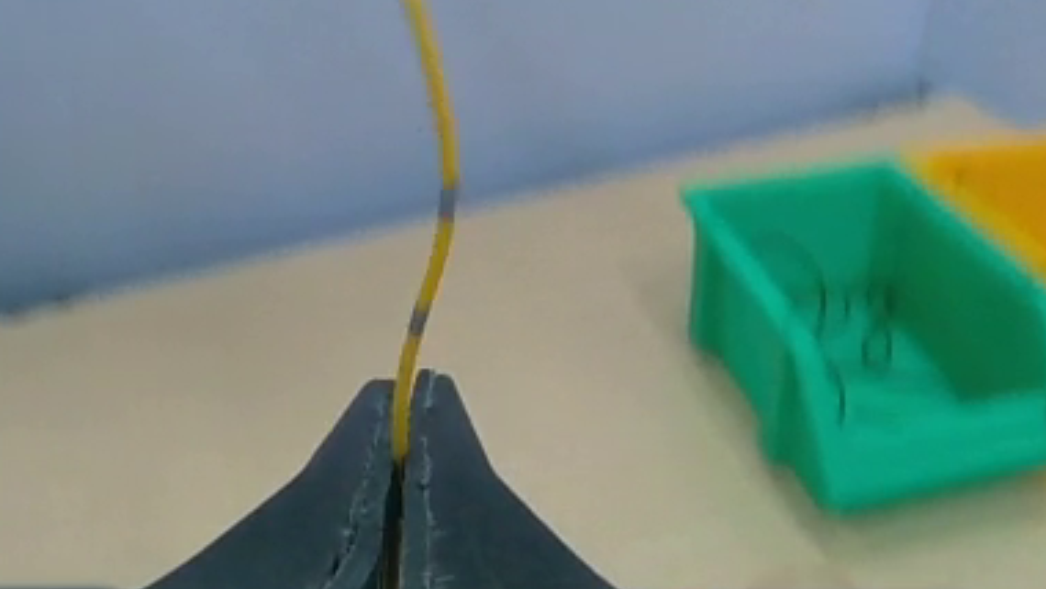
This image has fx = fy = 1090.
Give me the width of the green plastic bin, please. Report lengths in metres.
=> 0.145 m
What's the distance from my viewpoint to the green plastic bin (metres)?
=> 0.541 m
